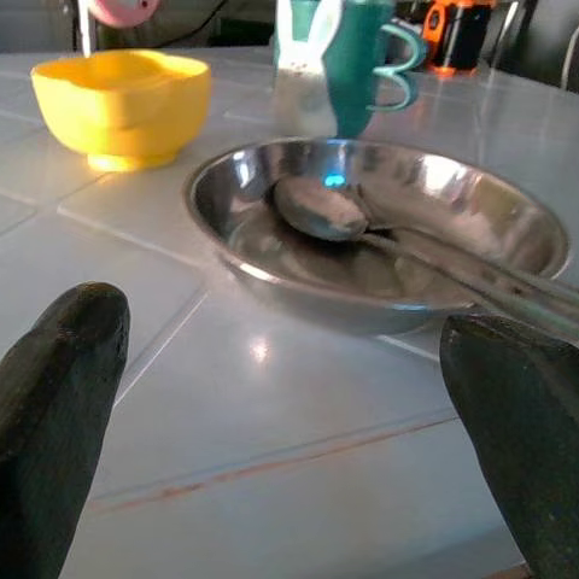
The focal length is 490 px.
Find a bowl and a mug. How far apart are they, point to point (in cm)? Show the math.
Bowl: at (122, 106), depth ~ 25.4 cm
Mug: at (340, 60), depth ~ 32.1 cm
Difference in the image plane ~ 13.7 cm
Depth difference = 32.1 - 25.4 = 6.7 cm
Distance = sqrt(difference in the image plane**2 + depth difference**2) = sqrt(13.7**2 + 6.7**2) = 15.3 cm
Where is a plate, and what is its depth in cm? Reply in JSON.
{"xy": [467, 212], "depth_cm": 24.8}
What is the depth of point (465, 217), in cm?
24.8
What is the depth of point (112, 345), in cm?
9.0
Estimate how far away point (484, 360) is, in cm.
8.4
